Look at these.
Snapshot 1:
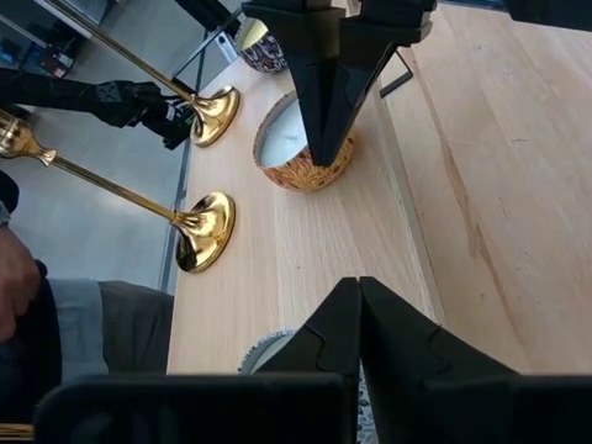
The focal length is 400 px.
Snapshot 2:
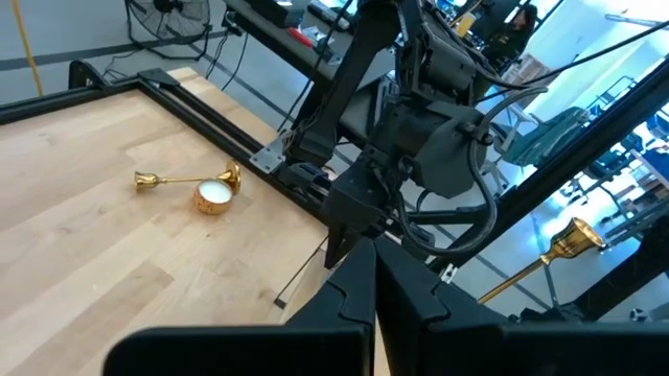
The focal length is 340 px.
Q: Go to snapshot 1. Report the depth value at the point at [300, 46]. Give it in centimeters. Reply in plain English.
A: The depth is 16.4 cm.
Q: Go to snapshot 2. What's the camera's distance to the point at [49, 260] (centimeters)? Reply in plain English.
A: Maybe 41.5 cm.
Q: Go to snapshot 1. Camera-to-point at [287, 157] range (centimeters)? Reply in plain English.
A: About 22.4 cm from the camera.
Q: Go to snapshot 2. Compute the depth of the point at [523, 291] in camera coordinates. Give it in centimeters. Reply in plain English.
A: The camera is 258.8 cm from the point at [523, 291].
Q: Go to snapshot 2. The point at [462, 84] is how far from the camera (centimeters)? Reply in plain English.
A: I'd say 33.8 cm.
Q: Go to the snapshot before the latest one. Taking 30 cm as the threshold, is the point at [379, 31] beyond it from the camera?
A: Nope.
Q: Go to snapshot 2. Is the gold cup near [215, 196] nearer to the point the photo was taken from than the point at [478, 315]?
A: Nope.
